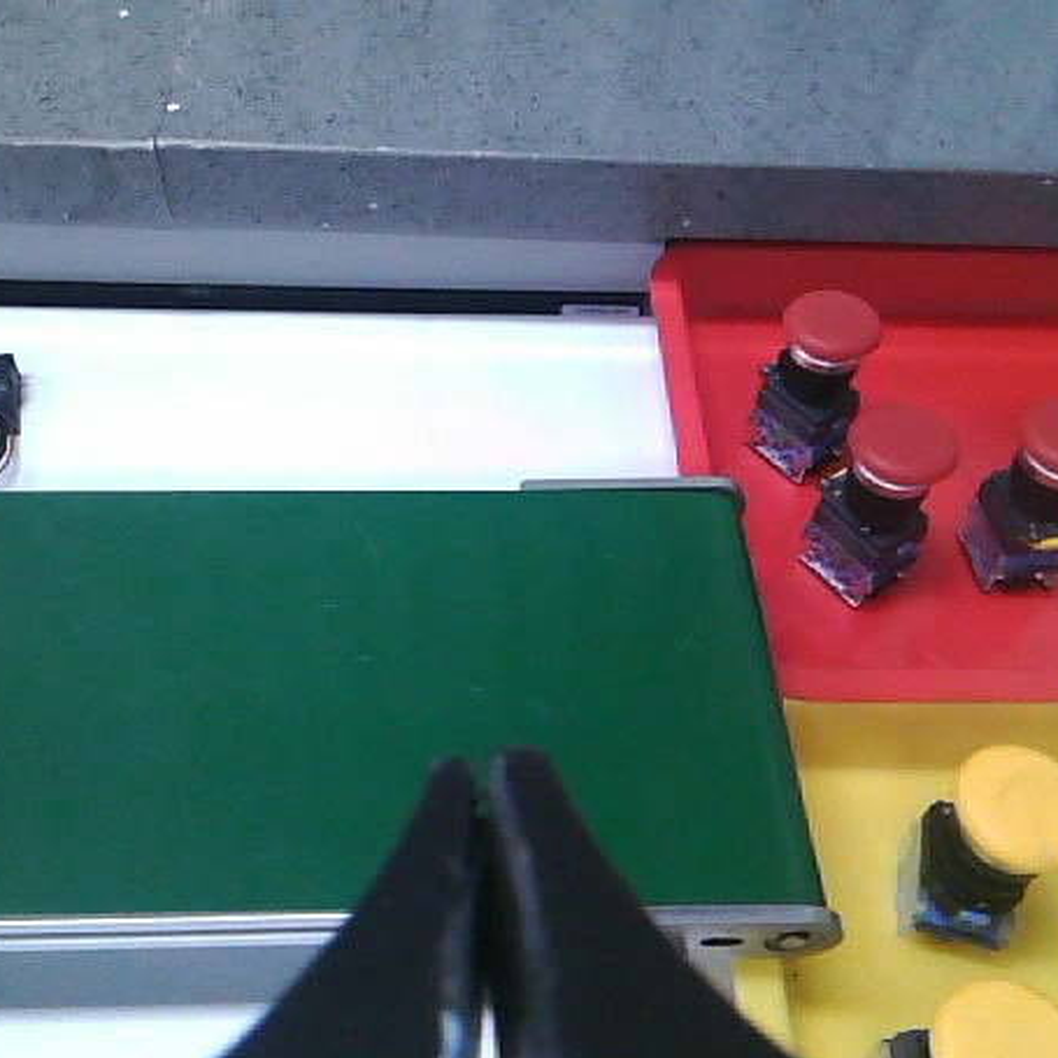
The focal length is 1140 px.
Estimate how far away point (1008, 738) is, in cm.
40.0
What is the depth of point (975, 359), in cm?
54.3
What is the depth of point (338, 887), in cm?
30.9
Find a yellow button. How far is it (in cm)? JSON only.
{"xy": [1008, 1052], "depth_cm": 27.7}
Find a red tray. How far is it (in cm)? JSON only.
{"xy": [996, 331], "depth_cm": 55.3}
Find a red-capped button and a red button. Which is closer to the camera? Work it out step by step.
Red-capped button: at (831, 326), depth ≈ 44.3 cm
Red button: at (903, 452), depth ≈ 40.1 cm
Compare the depths: 40.1 < 44.3
Closer: red button
